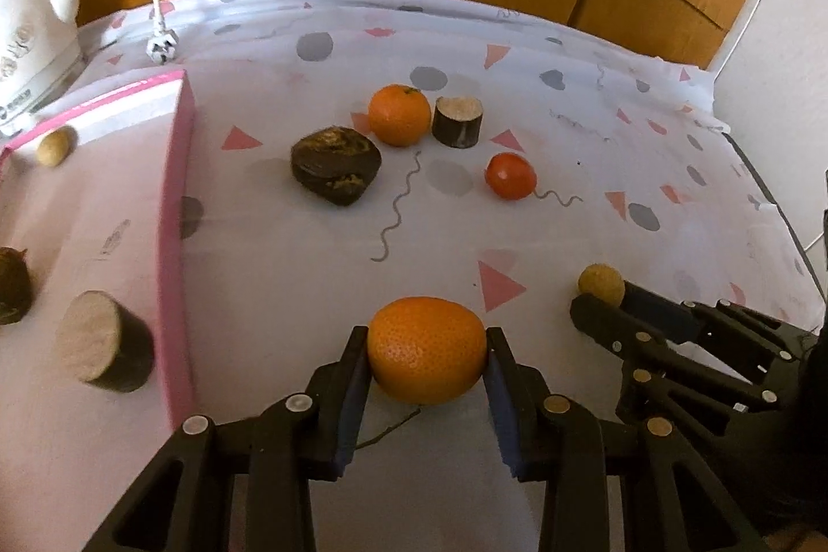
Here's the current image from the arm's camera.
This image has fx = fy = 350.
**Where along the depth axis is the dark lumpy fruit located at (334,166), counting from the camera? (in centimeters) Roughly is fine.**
16 cm.

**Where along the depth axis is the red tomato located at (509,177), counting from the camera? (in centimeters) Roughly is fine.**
19 cm.

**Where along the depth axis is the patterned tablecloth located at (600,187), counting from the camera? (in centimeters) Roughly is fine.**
24 cm.

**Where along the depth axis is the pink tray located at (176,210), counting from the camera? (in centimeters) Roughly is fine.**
14 cm.

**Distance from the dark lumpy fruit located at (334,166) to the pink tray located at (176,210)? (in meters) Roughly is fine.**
It's about 0.08 m.

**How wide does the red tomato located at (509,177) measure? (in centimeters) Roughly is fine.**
Roughly 3 cm.

